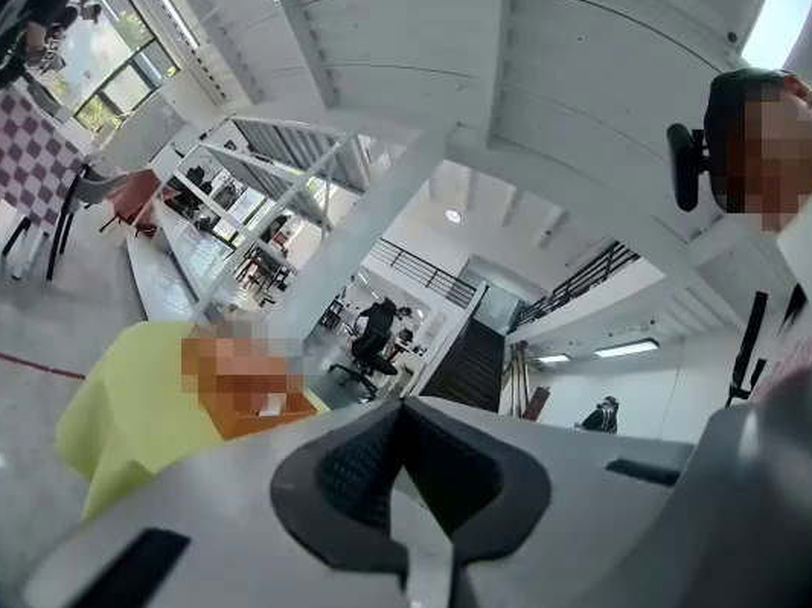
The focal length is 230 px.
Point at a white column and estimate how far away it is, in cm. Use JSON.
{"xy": [338, 256], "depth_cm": 153.7}
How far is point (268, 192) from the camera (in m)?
2.008
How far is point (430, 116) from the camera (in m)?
1.992
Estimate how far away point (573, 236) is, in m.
5.924
